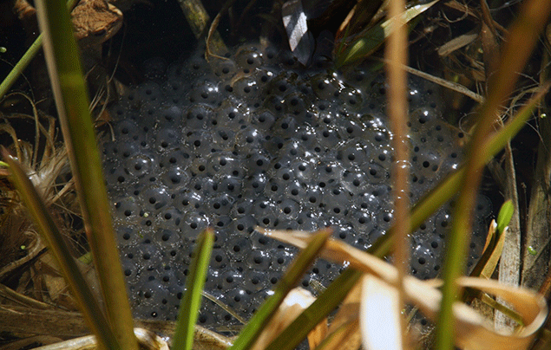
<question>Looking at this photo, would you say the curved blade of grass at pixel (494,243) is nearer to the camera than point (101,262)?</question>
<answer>No</answer>
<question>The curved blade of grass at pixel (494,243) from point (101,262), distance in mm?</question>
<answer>169</answer>
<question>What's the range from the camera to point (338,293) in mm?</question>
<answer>227</answer>
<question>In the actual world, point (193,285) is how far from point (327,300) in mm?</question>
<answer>56</answer>
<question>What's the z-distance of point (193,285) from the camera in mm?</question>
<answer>254</answer>
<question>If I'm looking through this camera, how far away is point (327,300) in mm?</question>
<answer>227</answer>
